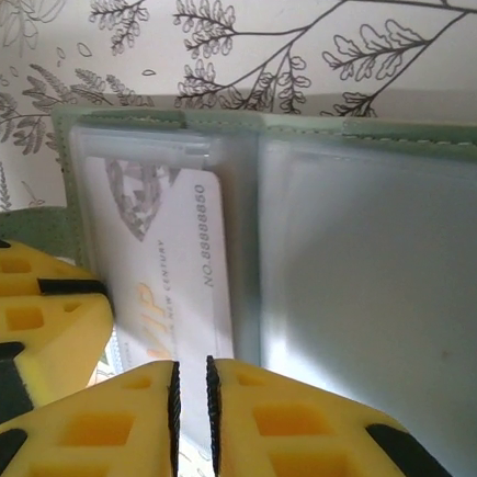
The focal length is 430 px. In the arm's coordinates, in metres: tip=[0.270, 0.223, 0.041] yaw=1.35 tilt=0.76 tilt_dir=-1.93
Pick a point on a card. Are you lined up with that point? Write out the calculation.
Card: at (163, 249)
Where the gripper would land if it went straight down: (244, 340)
Error right in the image ≈ -0.024 m
Error up in the image ≈ 0.019 m
Image right, in the arm's axes = (cos(yaw), sin(yaw)) = (cos(1.35), sin(1.35)) = (0.219, 0.976)
Image up, in the arm's axes = (-sin(yaw), cos(yaw)) = (-0.976, 0.219)
Move = error right · image right + error up · image up = -0.024 · (0.219, 0.976) + 0.019 · (-0.976, 0.219) = (-0.024, -0.019) m
New position = tip + move = (0.270, 0.223) + (-0.024, -0.019) = (0.246, 0.204) m
Length of the move = √((-0.024)² + (-0.019)²) = 0.031 m
Lined up (within 0.02 m)? 0.031 ≥ 0.02, so no
